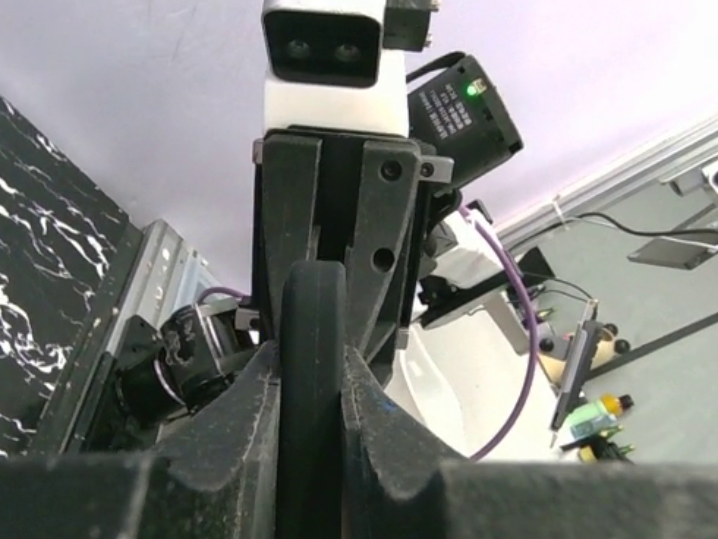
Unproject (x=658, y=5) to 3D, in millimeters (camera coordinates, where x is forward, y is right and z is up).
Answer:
(652, 326, 288)

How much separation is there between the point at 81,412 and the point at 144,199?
13.13 inches

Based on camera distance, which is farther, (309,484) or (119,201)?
(119,201)

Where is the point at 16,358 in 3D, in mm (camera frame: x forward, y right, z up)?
(455, -286, -74)

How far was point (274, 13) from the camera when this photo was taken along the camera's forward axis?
192 millimetres

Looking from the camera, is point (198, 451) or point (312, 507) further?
point (312, 507)

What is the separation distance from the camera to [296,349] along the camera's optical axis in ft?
0.368

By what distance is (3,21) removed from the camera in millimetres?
587

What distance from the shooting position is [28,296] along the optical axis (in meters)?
0.499

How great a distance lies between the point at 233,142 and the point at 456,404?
95.6 centimetres

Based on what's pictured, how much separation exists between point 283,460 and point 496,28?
0.646 metres

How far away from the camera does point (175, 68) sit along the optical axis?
63.4 centimetres

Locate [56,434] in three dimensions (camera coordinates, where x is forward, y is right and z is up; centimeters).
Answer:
(45.2, -25.0, -13.6)

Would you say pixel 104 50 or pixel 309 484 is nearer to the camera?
pixel 309 484

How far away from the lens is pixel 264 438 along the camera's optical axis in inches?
3.28

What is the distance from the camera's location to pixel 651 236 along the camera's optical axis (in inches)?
25.77

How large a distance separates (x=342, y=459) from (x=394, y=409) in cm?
1.4

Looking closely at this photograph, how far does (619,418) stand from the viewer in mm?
2567

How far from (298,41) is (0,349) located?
0.391m

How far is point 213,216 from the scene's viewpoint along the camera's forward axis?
2.514 ft

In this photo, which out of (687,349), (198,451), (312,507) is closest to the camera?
(198,451)

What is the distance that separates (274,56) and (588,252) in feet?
11.118

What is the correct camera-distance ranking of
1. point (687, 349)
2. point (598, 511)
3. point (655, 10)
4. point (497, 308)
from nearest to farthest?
point (598, 511) < point (655, 10) < point (497, 308) < point (687, 349)
